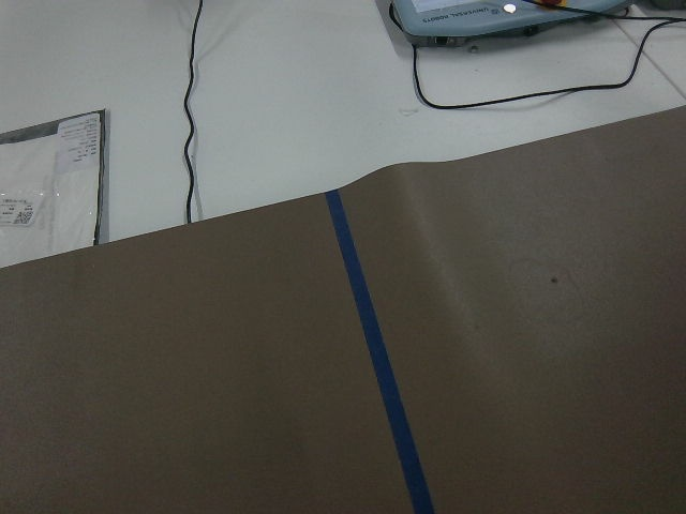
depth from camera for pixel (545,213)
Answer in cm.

34.7 centimeters

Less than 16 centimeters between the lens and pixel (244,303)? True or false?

False

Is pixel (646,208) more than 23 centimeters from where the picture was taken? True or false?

True

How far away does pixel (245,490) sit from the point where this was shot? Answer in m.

0.269 meters

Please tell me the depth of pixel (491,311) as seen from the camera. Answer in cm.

31.1 centimeters

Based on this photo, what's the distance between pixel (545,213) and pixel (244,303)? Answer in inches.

8.5 inches

